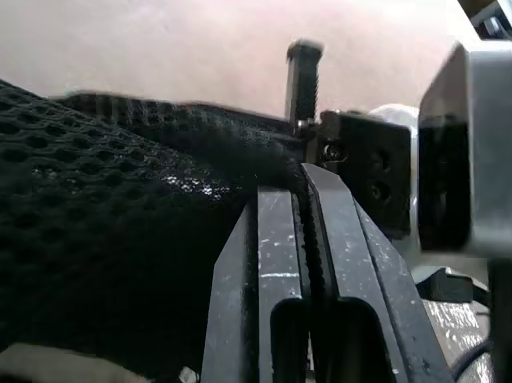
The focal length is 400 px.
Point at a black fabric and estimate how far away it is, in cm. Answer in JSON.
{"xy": [88, 206], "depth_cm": 7.7}
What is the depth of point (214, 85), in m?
0.202
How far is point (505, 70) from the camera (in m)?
0.079
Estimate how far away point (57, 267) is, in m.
0.072
